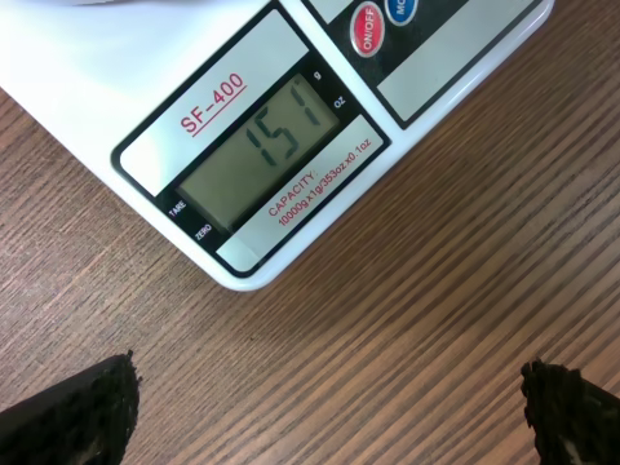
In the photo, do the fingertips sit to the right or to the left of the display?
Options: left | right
right
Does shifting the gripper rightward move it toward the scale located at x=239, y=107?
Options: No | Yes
No
